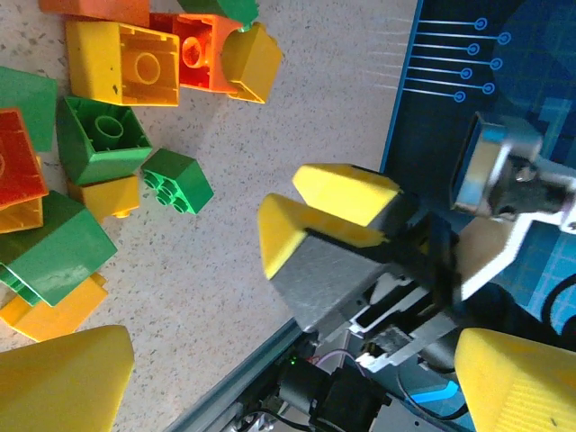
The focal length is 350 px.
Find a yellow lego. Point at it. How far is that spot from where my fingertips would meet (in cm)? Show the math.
Where the fingertips would meet: at (292, 344), depth ≈ 9.3 cm
Yellow lego: at (122, 63), depth ≈ 14.6 cm
Ahead = object depth - fingertip depth = 14.6 - 9.3 = 5.3 cm
Right of the fingertips ≈ -7.1 cm
Down from the fingertips ≈ -9.8 cm
Straight-line distance = sqrt(ahead^2 + right^2 + down^2) = sqrt(5.3^2 + (-7.1)^2 + (-9.8)^2) = 13.2 cm
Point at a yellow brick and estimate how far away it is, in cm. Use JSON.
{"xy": [40, 321], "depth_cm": 17.3}
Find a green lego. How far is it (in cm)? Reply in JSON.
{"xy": [175, 175], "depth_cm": 20.1}
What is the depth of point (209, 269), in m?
0.302
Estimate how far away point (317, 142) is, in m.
0.398
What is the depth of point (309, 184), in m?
0.225
